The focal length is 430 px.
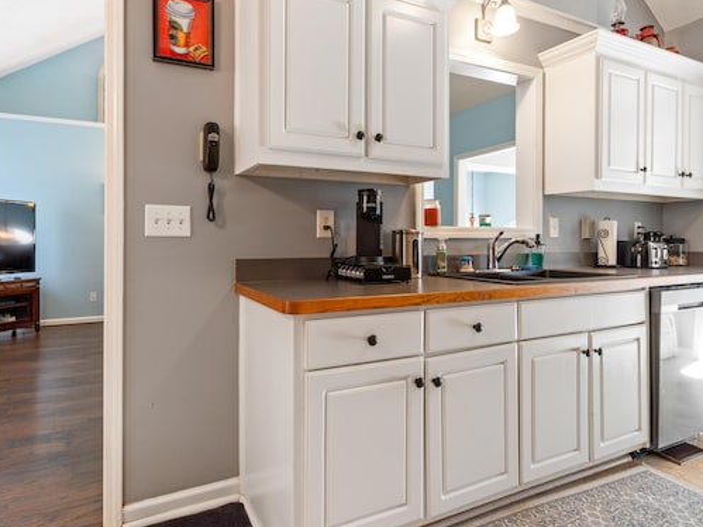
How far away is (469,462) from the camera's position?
1.59m

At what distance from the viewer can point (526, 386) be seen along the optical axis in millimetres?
1716

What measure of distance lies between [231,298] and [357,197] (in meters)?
0.74

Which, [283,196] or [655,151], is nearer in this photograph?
[283,196]

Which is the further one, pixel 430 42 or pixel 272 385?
pixel 430 42

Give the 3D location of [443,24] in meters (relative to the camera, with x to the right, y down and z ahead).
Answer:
(0.39, -1.02, 1.82)

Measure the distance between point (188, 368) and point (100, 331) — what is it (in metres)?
4.10

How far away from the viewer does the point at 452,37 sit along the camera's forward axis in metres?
2.27

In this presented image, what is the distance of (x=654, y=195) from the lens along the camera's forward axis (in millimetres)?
2829

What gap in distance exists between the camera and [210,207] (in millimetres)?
1697

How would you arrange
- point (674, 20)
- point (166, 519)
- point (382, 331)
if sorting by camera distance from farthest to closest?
point (674, 20)
point (166, 519)
point (382, 331)

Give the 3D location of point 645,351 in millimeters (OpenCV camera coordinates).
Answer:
(1381, 412, 2110)

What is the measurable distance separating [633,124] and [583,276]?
1.01m

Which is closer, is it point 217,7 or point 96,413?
point 217,7

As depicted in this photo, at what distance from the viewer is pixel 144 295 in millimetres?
1604

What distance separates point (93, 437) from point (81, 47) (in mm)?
5750

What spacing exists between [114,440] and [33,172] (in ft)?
16.9

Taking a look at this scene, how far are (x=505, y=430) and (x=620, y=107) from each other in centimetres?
198

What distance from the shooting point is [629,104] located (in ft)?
8.35

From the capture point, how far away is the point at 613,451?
2005 millimetres

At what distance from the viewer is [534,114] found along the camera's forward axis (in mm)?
2636

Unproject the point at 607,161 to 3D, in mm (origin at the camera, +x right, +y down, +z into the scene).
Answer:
(1428, -575, 2467)

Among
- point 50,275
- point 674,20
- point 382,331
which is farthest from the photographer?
point 50,275
